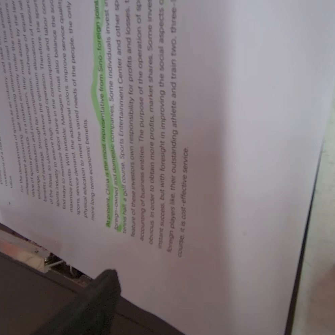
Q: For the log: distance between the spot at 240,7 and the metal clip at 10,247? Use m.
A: Roughly 0.237 m.
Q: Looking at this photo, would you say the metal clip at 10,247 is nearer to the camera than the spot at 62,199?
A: no
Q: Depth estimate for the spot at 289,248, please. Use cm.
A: Roughly 9.3 cm from the viewpoint.
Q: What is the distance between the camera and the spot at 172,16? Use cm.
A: 9.6 cm, roughly.
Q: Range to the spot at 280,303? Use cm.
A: Somewhere near 10.2 cm.
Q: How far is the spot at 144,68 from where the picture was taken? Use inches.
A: Estimated at 4.4 in.
